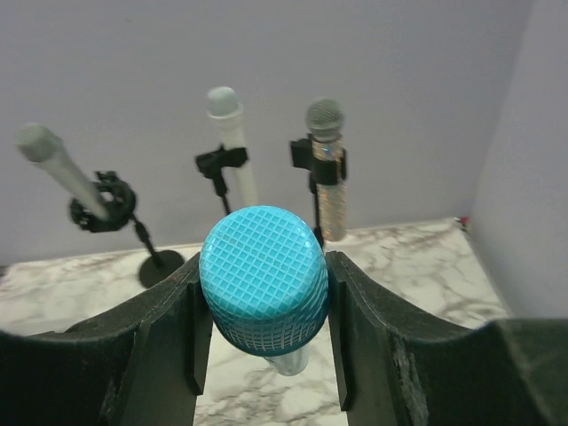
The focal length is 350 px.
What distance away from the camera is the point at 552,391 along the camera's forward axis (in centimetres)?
3.2

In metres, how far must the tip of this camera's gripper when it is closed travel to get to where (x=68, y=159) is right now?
0.438

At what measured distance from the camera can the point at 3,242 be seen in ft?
2.764

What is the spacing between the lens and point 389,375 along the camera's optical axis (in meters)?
0.067

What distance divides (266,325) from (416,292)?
643mm

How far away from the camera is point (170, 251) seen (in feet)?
2.677

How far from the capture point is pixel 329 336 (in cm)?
63.3

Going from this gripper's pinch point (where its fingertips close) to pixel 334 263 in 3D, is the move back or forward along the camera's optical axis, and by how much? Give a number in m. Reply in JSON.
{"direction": "back", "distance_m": 0.020}

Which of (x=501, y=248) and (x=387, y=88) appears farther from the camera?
(x=501, y=248)

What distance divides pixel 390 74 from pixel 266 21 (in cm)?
22.7

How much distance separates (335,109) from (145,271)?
0.573 meters

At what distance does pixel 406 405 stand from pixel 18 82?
0.765m

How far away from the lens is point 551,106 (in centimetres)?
52.5

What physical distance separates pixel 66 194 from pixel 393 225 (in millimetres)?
742

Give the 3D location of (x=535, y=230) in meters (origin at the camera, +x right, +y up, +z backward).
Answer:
(0.428, -0.026, -0.592)

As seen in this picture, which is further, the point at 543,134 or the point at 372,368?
the point at 543,134

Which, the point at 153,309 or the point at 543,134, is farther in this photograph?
the point at 543,134

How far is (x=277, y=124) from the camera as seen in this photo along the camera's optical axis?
659mm

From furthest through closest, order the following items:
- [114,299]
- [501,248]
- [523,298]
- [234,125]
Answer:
[114,299] > [501,248] > [523,298] > [234,125]

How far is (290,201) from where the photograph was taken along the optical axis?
780 millimetres

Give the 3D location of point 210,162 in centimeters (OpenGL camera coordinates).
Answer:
(-11.6, 8.0, -53.6)

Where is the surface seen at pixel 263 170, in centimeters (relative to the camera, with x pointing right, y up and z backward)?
(-4.8, 9.2, -72.7)

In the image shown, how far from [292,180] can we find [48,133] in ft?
1.450

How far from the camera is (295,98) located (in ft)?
2.054

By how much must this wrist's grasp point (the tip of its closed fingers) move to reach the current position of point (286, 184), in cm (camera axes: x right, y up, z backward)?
(0.6, 8.6, -60.2)

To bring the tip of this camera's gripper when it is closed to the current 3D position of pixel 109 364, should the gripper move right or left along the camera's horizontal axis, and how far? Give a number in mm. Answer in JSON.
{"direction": "left", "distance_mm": 26}

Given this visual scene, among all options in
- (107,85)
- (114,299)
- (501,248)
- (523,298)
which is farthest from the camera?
(114,299)
